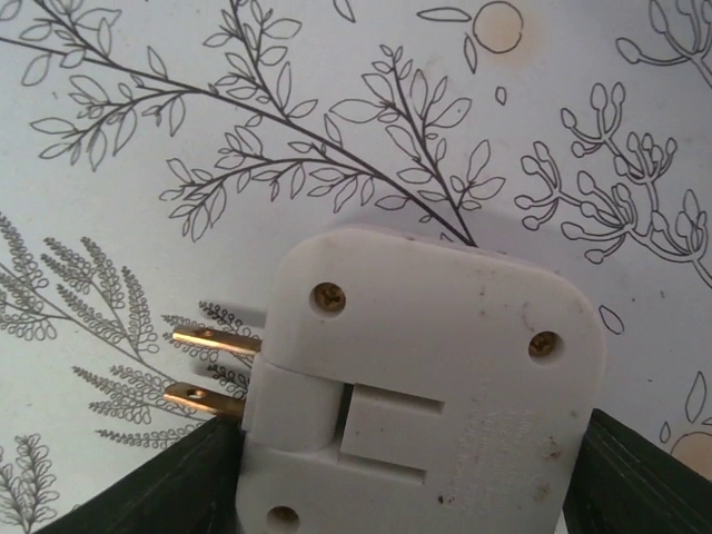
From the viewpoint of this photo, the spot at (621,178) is 8 cm away.
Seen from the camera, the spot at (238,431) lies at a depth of 9 cm.
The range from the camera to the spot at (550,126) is 8 cm.
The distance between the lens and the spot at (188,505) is 8 cm.
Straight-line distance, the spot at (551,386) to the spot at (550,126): 5 cm.
